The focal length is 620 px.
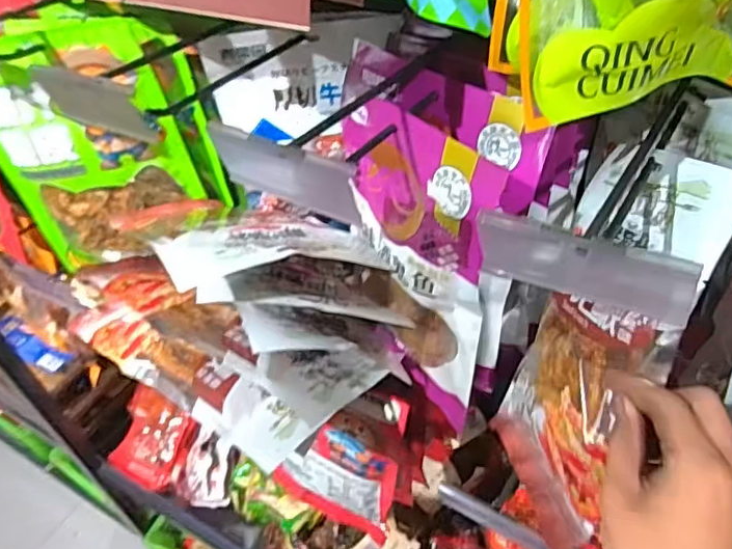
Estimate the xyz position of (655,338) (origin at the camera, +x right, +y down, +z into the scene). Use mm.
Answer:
(168, 37, 347)

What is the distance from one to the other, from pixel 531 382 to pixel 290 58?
1.191 ft

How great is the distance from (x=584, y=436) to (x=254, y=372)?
0.815 feet

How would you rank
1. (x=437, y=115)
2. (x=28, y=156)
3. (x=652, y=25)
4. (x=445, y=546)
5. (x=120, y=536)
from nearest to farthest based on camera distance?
(x=652, y=25)
(x=437, y=115)
(x=28, y=156)
(x=445, y=546)
(x=120, y=536)

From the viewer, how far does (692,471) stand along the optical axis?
11.30 inches

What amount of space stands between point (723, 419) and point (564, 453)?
10.9 cm

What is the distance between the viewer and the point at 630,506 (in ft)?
1.000

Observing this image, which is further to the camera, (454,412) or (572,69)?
(454,412)

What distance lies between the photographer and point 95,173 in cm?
62.5

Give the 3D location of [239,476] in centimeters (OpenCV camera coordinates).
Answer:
(-20.6, 33.3, 106.0)

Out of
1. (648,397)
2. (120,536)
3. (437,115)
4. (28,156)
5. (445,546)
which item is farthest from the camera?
(120,536)

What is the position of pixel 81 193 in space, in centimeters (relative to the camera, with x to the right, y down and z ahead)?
(-28.4, -8.2, 65.1)

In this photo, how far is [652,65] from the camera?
27.4cm

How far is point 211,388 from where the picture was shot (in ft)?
1.823

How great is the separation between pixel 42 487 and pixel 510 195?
1784 millimetres

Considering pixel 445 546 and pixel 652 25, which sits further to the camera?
pixel 445 546

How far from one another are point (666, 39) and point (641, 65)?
0.049ft

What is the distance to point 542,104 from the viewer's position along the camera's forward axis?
0.284 m

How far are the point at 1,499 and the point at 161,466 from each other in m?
0.934

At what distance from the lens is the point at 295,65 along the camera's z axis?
583 mm

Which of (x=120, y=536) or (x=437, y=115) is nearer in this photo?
(x=437, y=115)

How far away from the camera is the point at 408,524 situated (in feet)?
3.022

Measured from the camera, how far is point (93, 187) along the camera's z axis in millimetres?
634
